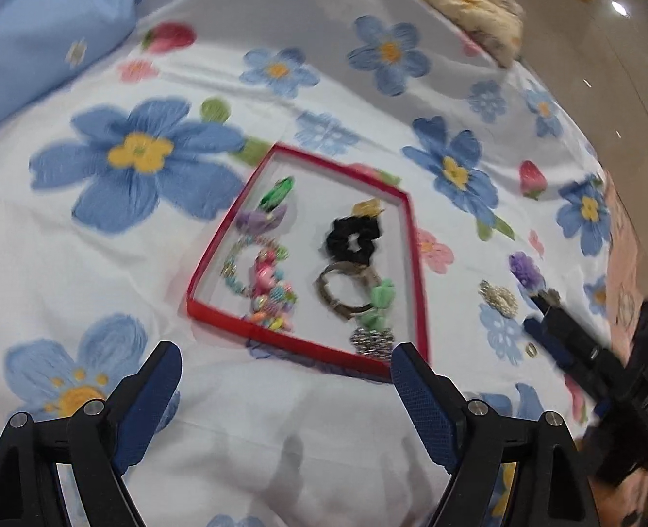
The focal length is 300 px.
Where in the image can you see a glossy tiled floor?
[630,67]

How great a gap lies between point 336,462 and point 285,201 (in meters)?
0.294

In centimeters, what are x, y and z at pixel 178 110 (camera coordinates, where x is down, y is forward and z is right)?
(-23.3, 37.1, -21.2)

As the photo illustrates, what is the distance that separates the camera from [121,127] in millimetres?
308

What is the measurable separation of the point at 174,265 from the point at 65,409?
0.153 meters

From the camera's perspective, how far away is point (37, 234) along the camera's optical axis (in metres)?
0.178

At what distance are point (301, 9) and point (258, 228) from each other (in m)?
0.457

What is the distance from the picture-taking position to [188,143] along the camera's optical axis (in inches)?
13.48

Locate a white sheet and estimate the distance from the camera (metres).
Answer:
(300, 456), 0.152 metres

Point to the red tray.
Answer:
[207,264]

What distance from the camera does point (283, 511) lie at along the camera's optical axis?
5.18 inches

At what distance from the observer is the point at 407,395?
0.101 meters

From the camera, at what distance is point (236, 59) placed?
45.8cm

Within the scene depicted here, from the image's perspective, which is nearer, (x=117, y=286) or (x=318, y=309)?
(x=117, y=286)

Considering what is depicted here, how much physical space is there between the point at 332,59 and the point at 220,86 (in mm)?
224

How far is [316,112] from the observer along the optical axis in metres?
0.495

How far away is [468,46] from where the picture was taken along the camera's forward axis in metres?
0.474

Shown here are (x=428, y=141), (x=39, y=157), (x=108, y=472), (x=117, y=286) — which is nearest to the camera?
(x=108, y=472)

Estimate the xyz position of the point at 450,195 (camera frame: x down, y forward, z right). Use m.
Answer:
(-0.131, 0.545, 0.253)

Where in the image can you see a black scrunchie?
(351, 237)

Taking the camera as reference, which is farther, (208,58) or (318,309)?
(208,58)
